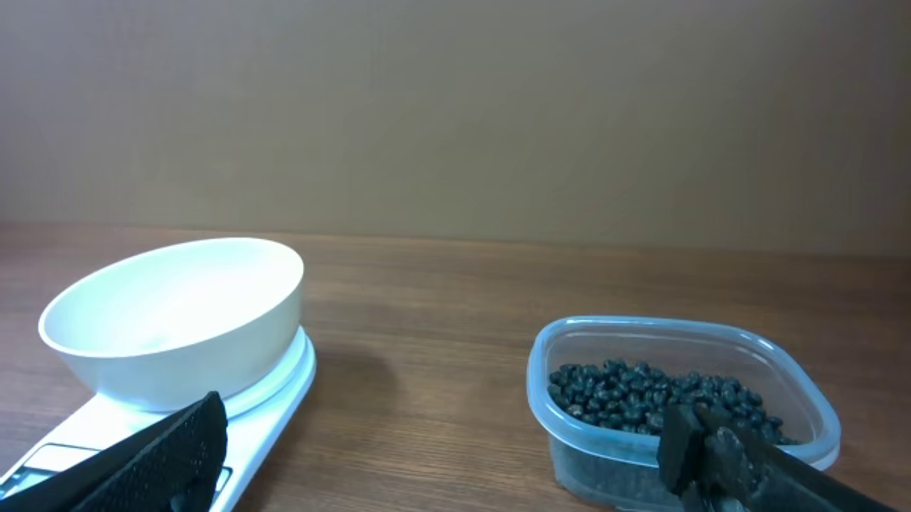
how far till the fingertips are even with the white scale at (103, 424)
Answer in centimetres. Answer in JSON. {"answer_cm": 16.6}
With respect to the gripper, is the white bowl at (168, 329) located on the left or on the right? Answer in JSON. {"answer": "left"}
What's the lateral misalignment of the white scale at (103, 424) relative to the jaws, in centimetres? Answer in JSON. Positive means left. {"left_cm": 24.2}
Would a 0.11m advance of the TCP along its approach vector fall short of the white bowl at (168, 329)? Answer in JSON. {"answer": true}
